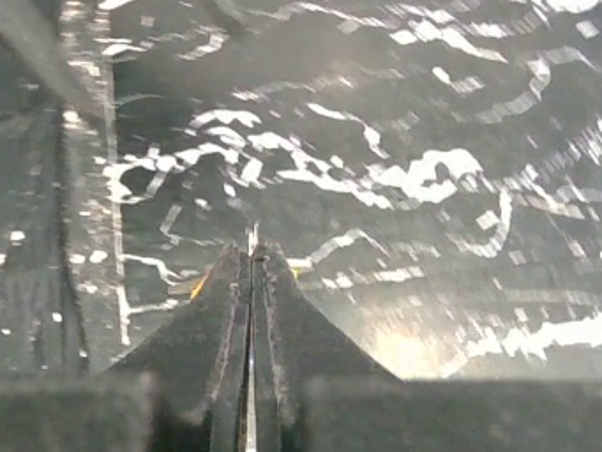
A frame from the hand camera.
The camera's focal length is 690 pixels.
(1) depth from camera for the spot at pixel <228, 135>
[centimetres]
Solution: 39.4
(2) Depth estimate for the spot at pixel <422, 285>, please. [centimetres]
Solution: 37.0
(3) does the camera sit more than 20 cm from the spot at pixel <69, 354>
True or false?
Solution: True
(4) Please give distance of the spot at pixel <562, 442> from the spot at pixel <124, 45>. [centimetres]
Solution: 41.5
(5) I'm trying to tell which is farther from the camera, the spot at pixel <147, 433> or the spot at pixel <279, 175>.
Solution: spot at pixel <279, 175>
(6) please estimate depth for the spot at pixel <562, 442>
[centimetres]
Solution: 3.3
